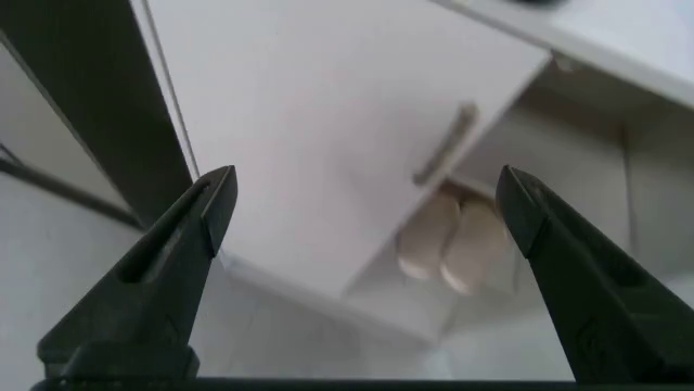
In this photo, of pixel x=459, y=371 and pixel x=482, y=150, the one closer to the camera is pixel x=482, y=150.
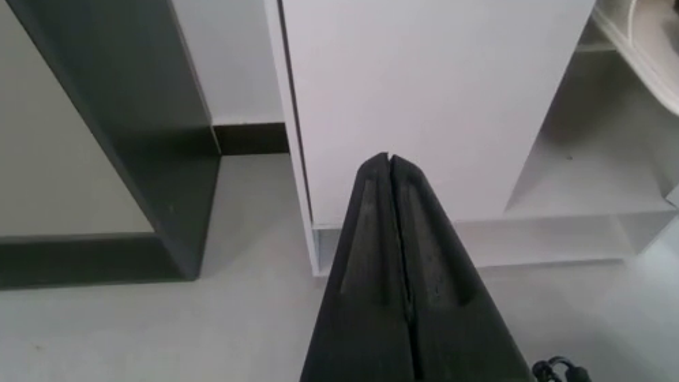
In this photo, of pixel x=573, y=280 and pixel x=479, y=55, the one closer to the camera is pixel x=479, y=55.
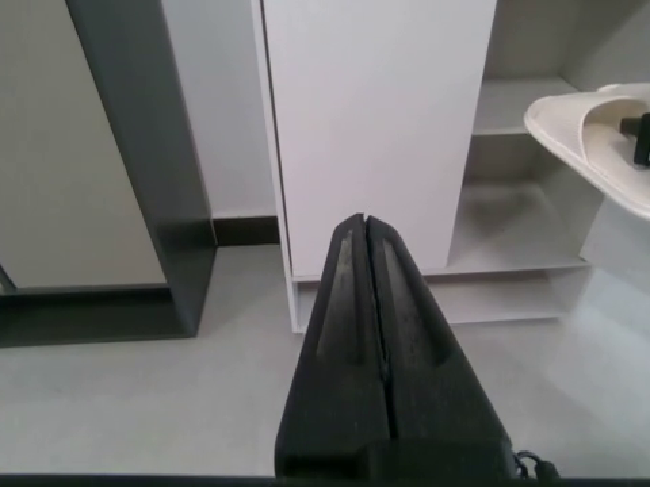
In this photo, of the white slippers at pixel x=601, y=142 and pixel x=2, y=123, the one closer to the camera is the white slippers at pixel x=601, y=142.
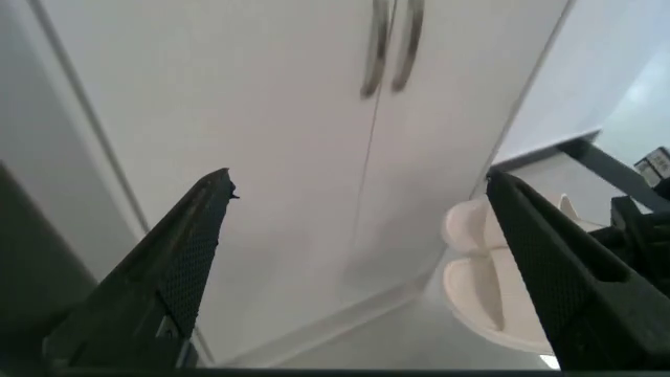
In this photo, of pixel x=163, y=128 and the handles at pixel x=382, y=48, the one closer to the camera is pixel x=163, y=128.
